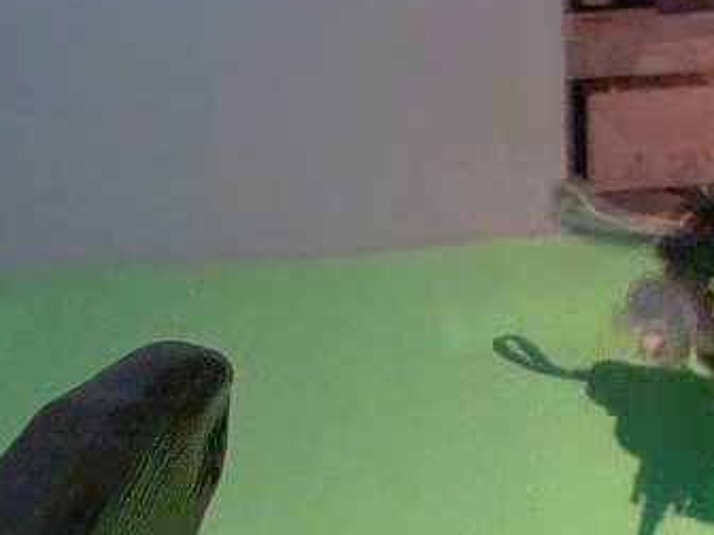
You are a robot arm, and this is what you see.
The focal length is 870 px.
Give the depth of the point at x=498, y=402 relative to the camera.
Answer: 15.7 in
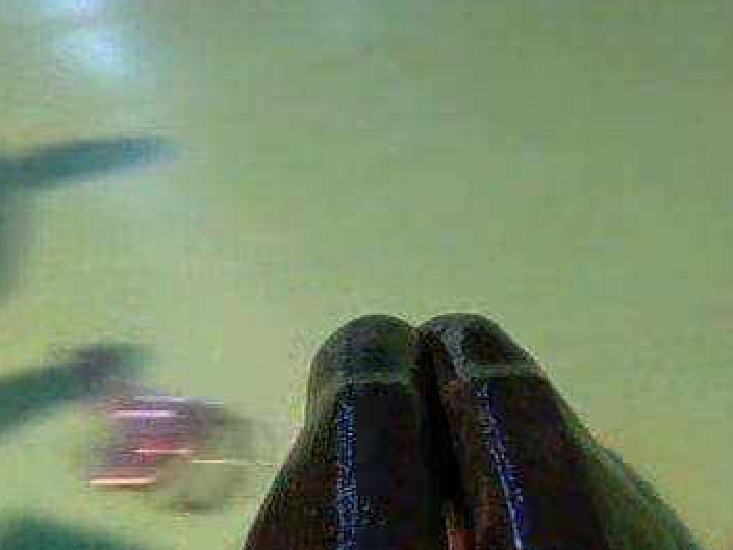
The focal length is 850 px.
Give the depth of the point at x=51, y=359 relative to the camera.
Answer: 7.8 in
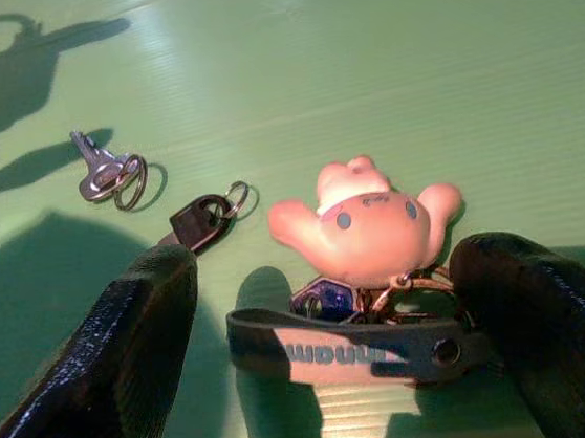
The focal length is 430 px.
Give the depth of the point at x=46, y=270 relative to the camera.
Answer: 6.4 in
